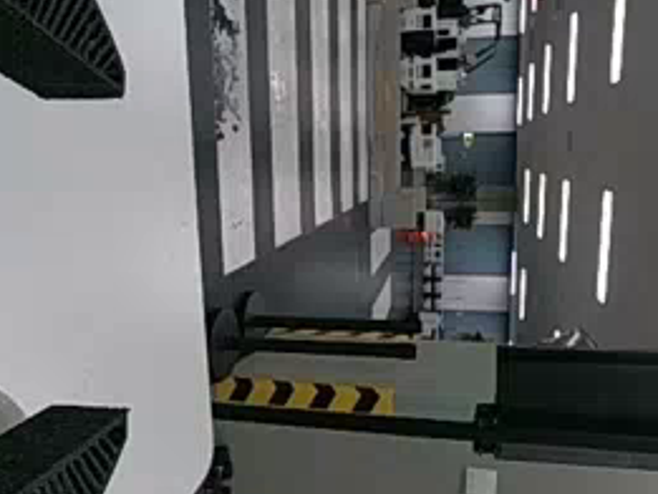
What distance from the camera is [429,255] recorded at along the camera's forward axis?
44.477ft

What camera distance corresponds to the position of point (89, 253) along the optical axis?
46.1cm

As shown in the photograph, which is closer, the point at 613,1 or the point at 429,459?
the point at 429,459

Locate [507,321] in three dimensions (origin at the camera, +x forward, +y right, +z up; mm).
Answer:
(13681, 4492, -1867)

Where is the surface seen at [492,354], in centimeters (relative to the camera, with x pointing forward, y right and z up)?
(278.2, 83.6, -54.7)

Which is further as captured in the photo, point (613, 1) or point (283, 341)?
point (613, 1)

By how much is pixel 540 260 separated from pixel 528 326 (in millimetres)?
1898

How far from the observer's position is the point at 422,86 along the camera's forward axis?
8828 mm

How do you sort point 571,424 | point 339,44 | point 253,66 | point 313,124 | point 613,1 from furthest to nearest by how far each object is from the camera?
point 613,1 → point 339,44 → point 313,124 → point 253,66 → point 571,424

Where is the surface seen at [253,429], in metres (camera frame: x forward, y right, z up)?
(2.474, -0.342, -0.828)

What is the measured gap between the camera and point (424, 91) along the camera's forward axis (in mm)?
9011

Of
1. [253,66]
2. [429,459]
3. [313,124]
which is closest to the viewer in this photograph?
[429,459]

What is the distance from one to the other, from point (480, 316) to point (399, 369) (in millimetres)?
11833

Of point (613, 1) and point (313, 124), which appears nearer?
point (313, 124)

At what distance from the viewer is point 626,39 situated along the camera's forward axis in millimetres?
5451

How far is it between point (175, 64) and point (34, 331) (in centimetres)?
32.8

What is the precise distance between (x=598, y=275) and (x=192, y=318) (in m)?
6.313

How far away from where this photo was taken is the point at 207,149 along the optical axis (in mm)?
2357

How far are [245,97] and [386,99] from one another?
4691 millimetres

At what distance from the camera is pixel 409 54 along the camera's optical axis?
8756 mm

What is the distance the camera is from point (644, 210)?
4.813 metres

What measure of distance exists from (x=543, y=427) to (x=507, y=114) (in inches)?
509.16

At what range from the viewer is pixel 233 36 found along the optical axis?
2.592 m
